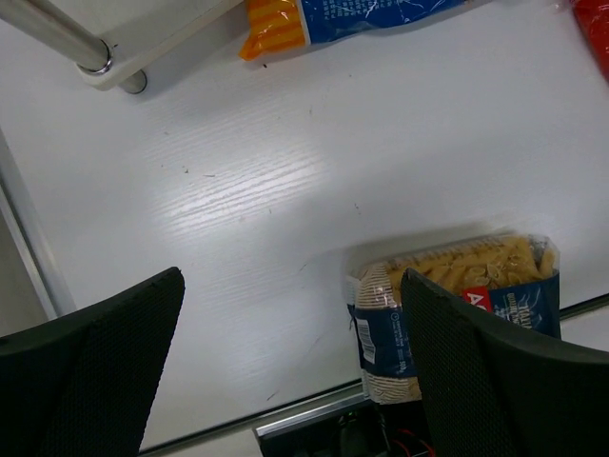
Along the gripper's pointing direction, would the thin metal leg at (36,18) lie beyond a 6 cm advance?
yes
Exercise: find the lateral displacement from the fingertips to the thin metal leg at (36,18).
15.1 cm left
